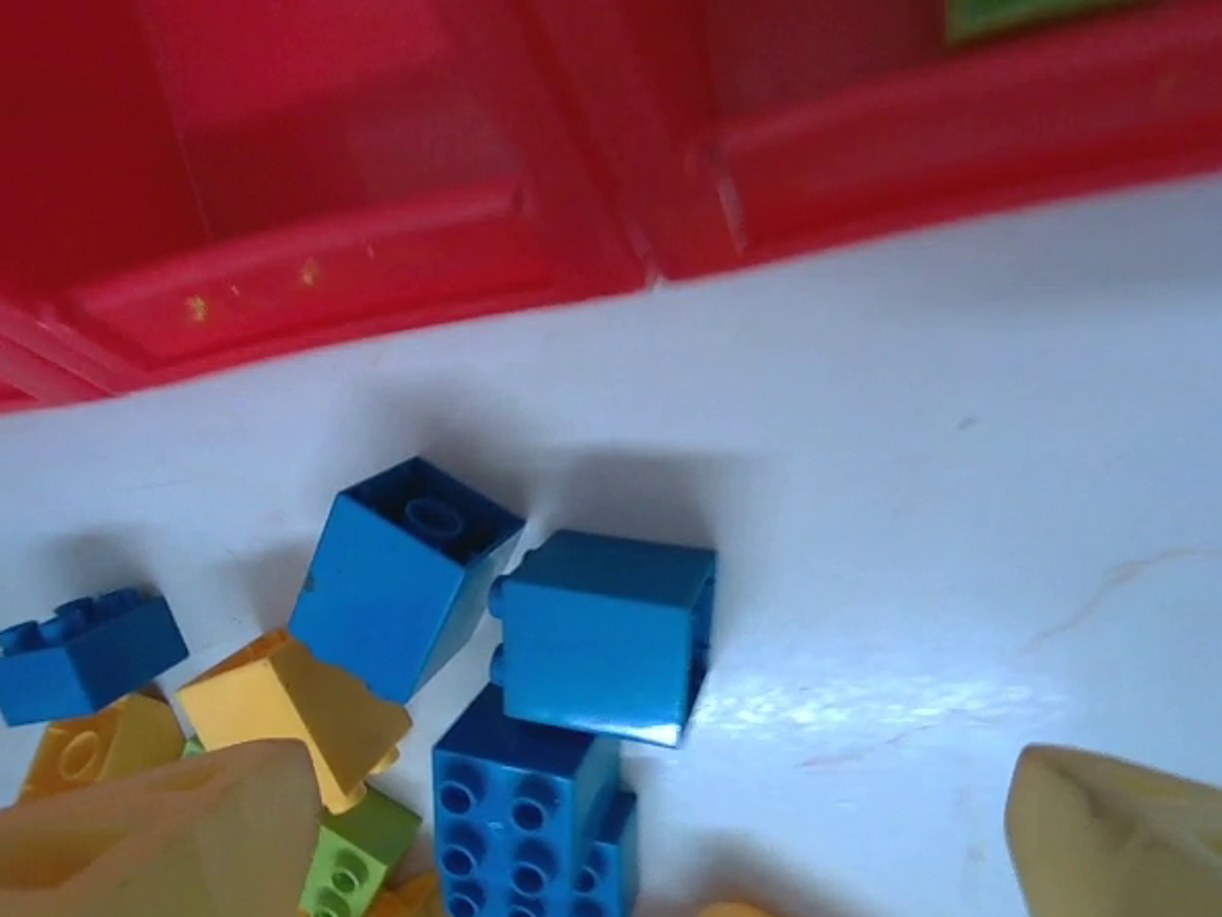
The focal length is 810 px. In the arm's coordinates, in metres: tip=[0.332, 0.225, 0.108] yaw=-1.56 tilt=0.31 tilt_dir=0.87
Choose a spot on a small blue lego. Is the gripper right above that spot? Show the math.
Small blue lego: pixel (606, 617)
Where the gripper would land: (762, 544)
Error right in the picture ≈ -0.026 m
Error up in the picture ≈ -0.007 m
Picture right, in the arm's axes = (cos(yaw), sin(yaw)) = (cos(-1.56), sin(-1.56)) = (0.011, -1.000)
Picture up, in the arm's axes = (-sin(yaw), cos(yaw)) = (1.000, 0.011)
Move = error right × picture right + error up × picture up = -0.026 × (0.011, -1.000) + (-0.007) × (1.000, 0.011) = (-0.007, 0.026) m
New position = tip + move = (0.332, 0.225) + (-0.007, 0.026) = (0.325, 0.251) m
Length of the move = √((-0.007)² + 0.026²) = 0.027 m
Lined up (within 0.02 m)? 0.027 ≥ 0.02, so no
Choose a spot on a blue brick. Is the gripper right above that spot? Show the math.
Blue brick: pixel (415, 547)
Where the gripper would land: (762, 544)
Error right in the picture ≈ -0.067 m
Error up in the picture ≈ 0.004 m
Picture right, in the arm's axes = (cos(yaw), sin(yaw)) = (cos(-1.56), sin(-1.56)) = (0.011, -1.000)
Picture up, in the arm's axes = (-sin(yaw), cos(yaw)) = (1.000, 0.011)
Move = error right × picture right + error up × picture up = -0.067 × (0.011, -1.000) + 0.004 × (1.000, 0.011) = (0.003, 0.067) m
New position = tip + move = (0.332, 0.225) + (0.003, 0.067) = (0.335, 0.292) m
Length of the move = √(0.003² + 0.067²) = 0.067 m
Lined up (within 0.02 m)? 0.067 ≥ 0.02, so no
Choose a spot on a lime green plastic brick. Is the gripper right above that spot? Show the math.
Lime green plastic brick: pixel (363, 839)
Where the gripper would land: (762, 544)
Error right in the picture ≈ -0.099 m
Error up in the picture ≈ -0.086 m
Picture right, in the arm's axes = (cos(yaw), sin(yaw)) = (cos(-1.56), sin(-1.56)) = (0.011, -1.000)
Picture up, in the arm's axes = (-sin(yaw), cos(yaw)) = (1.000, 0.011)
Move = error right × picture right + error up × picture up = -0.099 × (0.011, -1.000) + (-0.086) × (1.000, 0.011) = (-0.087, 0.098) m
New position = tip + move = (0.332, 0.225) + (-0.087, 0.098) = (0.245, 0.323) m
Length of the move = √((-0.087)² + 0.098²) = 0.131 m
Lined up (within 0.02 m)? 0.131 ≥ 0.02, so no
